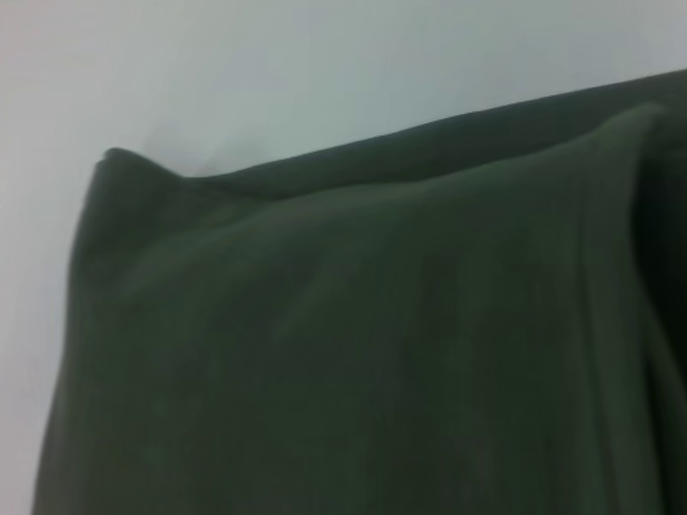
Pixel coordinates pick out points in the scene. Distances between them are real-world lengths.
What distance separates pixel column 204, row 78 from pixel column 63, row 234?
Approximately 9.8 cm
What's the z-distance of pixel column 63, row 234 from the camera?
Approximately 38.5 cm
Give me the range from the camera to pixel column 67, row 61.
Approximately 44.6 cm
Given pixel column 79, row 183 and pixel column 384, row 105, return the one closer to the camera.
Pixel column 384, row 105
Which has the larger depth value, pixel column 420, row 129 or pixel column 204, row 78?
Pixel column 204, row 78
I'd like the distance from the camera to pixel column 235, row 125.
Approximately 36.2 cm
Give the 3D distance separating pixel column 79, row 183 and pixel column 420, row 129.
Approximately 17.9 cm
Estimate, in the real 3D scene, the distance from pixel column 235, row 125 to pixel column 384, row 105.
Approximately 7.4 cm
